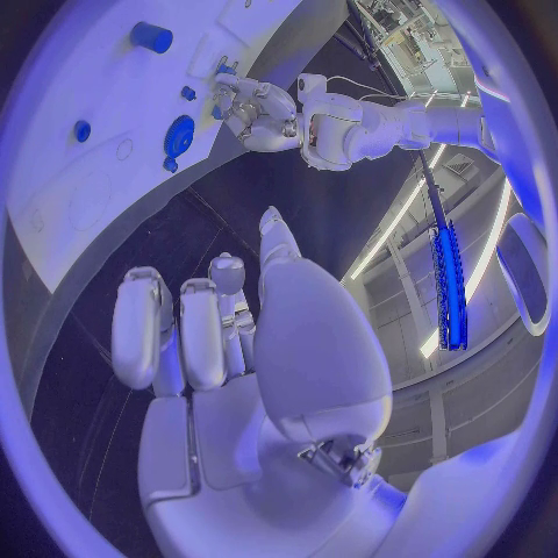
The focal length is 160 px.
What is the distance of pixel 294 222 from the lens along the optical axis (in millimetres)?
1067

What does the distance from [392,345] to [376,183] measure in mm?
2266

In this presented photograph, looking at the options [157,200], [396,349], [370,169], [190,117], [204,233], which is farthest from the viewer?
[396,349]

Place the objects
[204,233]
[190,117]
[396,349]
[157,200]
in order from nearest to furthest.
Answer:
[190,117] → [157,200] → [204,233] → [396,349]

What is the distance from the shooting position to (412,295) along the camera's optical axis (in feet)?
5.745

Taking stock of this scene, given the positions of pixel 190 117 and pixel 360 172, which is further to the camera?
pixel 360 172

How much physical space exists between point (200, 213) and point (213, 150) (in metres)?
0.434

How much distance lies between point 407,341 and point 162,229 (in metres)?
3.194

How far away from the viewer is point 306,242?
1150 millimetres

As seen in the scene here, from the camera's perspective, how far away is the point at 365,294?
273.4 cm

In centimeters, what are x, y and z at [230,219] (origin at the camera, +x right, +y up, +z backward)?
(-25.4, 28.0, -88.0)

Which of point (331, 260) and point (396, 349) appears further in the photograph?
point (396, 349)

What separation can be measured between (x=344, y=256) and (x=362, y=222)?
0.277m

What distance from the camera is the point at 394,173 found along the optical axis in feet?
3.250

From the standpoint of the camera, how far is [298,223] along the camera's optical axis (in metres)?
1.076

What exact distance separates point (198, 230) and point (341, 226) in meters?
1.015

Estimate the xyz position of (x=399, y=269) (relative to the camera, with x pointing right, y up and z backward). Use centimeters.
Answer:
(203.4, 12.0, -206.8)

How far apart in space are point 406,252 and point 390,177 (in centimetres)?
206.8

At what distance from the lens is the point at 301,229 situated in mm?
1099

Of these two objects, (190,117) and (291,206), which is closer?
(190,117)

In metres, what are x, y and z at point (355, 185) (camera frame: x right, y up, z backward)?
(0.610, 0.560, -1.010)

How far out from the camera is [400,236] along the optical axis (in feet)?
8.614

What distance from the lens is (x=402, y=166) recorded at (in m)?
0.968
